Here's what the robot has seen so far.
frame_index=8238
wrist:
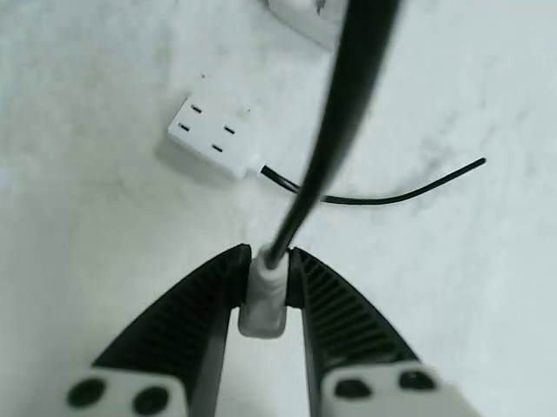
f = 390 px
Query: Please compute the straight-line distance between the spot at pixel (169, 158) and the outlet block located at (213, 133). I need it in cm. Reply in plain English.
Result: I get 2.9 centimetres.
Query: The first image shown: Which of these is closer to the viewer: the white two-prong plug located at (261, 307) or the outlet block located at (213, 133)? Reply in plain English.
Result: The closer one is the white two-prong plug.
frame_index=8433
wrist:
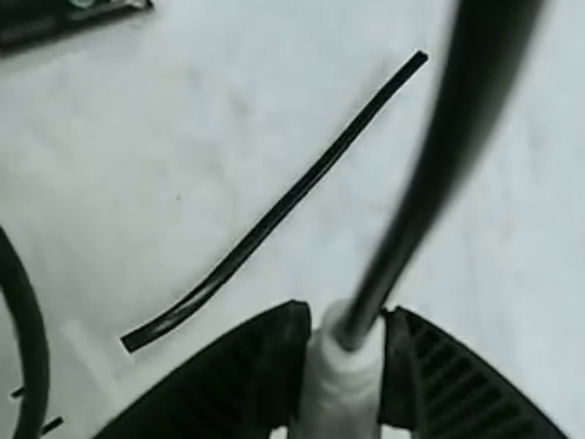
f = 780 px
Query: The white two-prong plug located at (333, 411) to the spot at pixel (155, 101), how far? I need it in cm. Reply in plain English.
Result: Close to 15.5 centimetres.
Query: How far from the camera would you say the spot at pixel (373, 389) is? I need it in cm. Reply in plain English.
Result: 12.3 centimetres from the camera.
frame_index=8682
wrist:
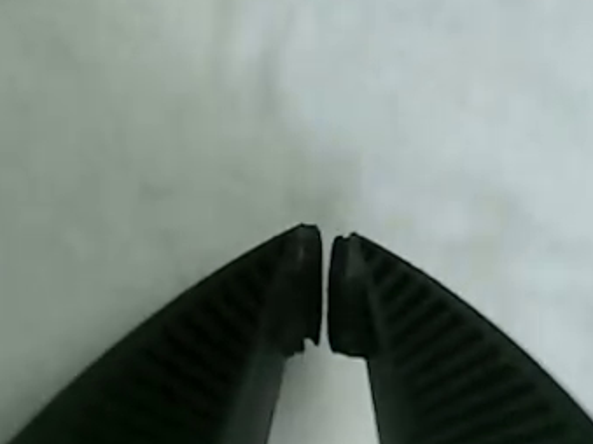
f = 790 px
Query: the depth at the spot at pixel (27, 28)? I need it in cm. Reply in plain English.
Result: Its depth is about 13.8 centimetres.
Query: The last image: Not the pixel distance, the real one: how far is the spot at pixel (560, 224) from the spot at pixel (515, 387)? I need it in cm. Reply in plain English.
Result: The distance is about 4.1 centimetres.
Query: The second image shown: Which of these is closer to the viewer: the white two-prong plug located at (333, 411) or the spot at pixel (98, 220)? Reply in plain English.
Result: Looks like the white two-prong plug located at (333, 411).
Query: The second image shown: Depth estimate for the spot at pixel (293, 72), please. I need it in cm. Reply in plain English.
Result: Its depth is about 25.6 centimetres.
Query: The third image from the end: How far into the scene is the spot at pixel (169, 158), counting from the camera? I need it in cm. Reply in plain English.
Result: The camera is 22.9 centimetres from the spot at pixel (169, 158).
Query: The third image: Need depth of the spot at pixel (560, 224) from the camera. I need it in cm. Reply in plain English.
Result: The depth is 12.9 centimetres.
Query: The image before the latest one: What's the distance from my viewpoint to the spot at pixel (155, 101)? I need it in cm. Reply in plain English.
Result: Maybe 25.4 centimetres.
